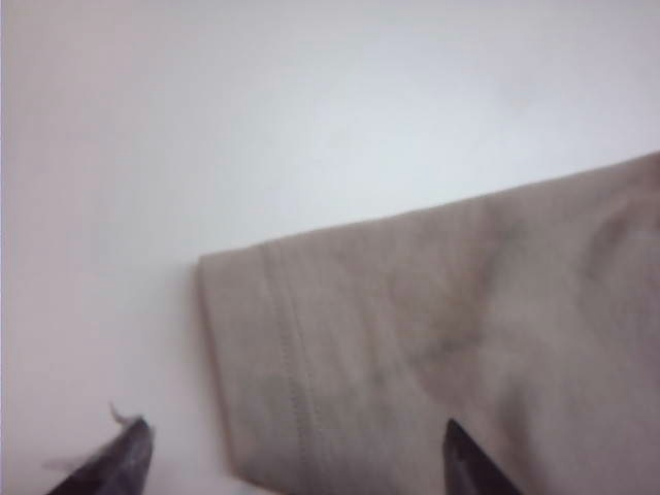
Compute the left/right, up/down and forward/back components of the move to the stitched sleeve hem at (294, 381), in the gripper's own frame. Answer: 0.006 metres left, 0.032 metres down, 0.048 metres forward.
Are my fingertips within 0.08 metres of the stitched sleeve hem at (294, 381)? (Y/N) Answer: Y.
